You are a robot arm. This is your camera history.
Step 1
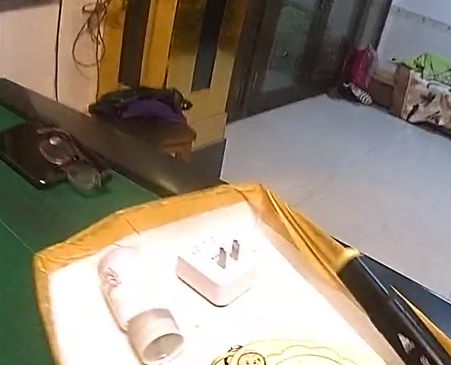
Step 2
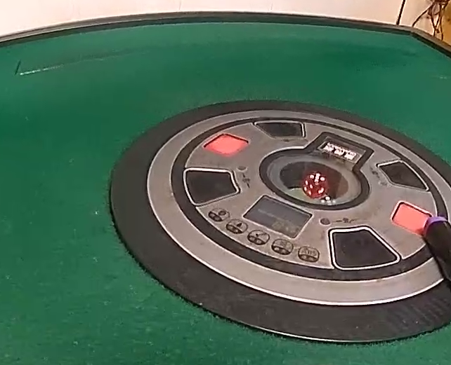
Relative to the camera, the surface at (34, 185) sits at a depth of 0.24 metres.
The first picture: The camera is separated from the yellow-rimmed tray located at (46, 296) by 0.24 metres.
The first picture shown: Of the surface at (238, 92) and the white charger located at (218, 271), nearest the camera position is the white charger located at (218, 271).
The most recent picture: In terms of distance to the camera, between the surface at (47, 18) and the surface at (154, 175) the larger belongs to the surface at (47, 18).
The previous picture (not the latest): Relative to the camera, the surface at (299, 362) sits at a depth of 0.10 metres.
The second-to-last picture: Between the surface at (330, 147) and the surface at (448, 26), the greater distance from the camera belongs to the surface at (448, 26).
